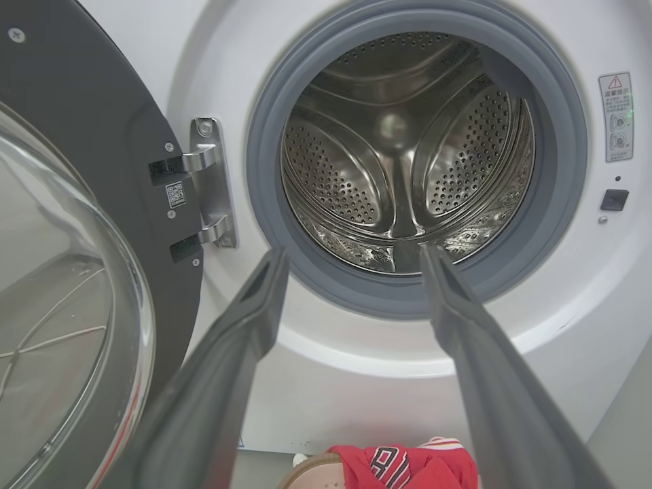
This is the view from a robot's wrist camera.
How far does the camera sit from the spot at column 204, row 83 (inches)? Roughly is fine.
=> Roughly 13 inches from the viewpoint.
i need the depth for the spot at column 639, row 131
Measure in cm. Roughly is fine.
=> Maybe 28 centimeters.
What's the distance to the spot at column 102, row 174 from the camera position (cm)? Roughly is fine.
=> Roughly 25 centimeters.
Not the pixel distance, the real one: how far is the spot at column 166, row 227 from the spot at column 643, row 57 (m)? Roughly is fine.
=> 0.44 meters
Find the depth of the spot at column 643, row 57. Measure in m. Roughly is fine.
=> The spot at column 643, row 57 sits about 0.24 meters away.
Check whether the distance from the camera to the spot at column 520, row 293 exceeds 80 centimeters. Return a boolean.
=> false
